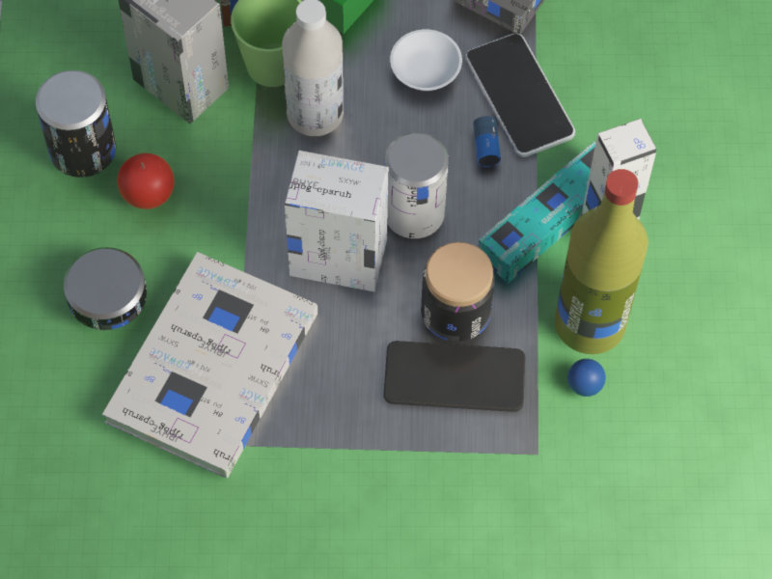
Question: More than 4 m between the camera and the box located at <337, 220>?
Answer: No.

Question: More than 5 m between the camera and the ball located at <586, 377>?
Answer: No.

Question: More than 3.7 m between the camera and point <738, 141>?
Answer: No.

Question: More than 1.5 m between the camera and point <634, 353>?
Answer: Yes.

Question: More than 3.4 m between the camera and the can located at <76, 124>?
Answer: No.

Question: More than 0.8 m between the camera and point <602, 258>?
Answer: Yes.

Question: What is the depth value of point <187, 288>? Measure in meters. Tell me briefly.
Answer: Approximately 2.15 m.

